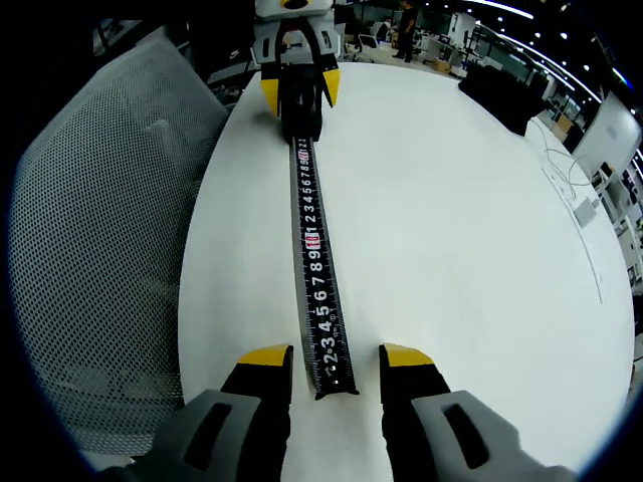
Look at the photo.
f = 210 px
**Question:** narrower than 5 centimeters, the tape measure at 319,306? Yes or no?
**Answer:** yes

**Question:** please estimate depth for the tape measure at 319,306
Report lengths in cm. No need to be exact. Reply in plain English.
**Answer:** In camera coordinates, the tape measure at 319,306 has a depth of 14 centimeters.

